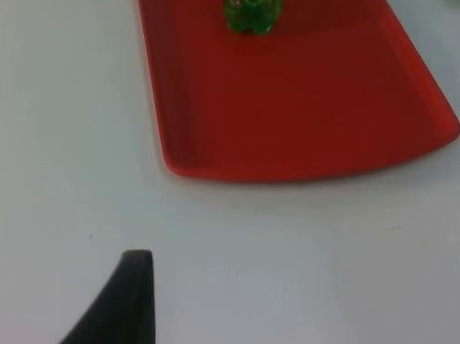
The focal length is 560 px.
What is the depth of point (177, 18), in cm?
60.7
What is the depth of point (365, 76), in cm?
54.2
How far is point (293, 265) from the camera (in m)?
0.42
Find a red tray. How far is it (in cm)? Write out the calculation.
Position in the image: (332, 95)
Endpoints: (150, 67), (401, 26)
Size in the image = sqrt((401 - 150)**2 + (67 - 26)**2) = 254 px
True size ~ 25.6 cm
Depth = focal length * true size / size in the image = 560 * 25.6 / 254 = 56.4 cm
